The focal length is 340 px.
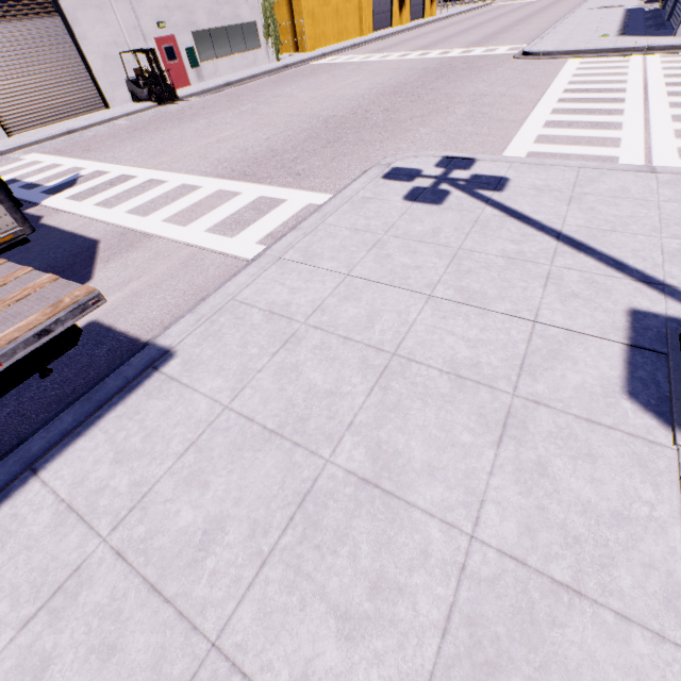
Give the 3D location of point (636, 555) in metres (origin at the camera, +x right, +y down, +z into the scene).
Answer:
(2.01, 1.46, 2.31)

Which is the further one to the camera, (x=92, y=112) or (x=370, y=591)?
(x=92, y=112)

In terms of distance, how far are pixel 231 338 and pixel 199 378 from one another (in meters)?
0.65

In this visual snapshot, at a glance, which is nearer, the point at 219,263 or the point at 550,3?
the point at 219,263

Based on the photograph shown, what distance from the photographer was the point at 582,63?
15.4 meters

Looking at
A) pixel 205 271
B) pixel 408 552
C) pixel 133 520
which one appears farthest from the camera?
pixel 205 271

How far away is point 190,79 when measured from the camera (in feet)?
69.3

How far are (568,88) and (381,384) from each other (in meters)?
15.2

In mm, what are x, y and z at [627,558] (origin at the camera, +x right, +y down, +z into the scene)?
(1943, 1474, 2307)

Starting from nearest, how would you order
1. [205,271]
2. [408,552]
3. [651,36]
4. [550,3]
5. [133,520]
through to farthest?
[408,552], [133,520], [205,271], [651,36], [550,3]

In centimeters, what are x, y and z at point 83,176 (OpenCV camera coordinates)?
(-812, -519, 1076)

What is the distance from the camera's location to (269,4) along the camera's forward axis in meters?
23.9

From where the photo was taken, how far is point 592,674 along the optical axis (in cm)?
195

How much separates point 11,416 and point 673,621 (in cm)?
635

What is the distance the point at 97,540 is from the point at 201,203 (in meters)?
7.42

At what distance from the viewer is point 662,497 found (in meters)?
2.54

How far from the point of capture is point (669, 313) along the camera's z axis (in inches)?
150

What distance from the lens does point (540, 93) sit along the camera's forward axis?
40.5 feet

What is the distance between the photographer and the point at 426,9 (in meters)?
44.5

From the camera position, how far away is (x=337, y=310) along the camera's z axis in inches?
175

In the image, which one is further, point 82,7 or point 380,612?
point 82,7

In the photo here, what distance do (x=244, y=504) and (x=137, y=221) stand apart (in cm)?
748

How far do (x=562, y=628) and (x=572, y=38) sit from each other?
27.8 meters
